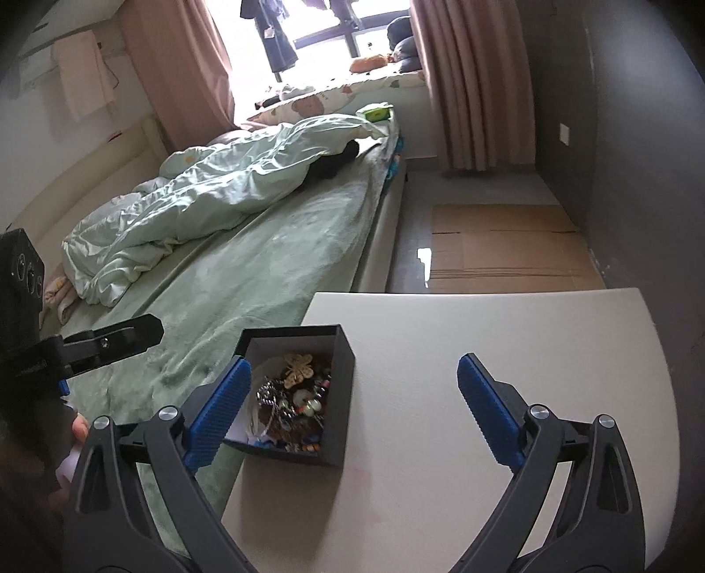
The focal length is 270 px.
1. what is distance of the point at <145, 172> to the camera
1637 mm
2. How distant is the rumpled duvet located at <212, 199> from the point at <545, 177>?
1581 mm
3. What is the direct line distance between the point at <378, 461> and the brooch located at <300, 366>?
116 mm
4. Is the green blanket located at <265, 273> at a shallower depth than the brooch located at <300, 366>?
No
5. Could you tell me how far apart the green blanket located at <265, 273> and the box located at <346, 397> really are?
275 mm
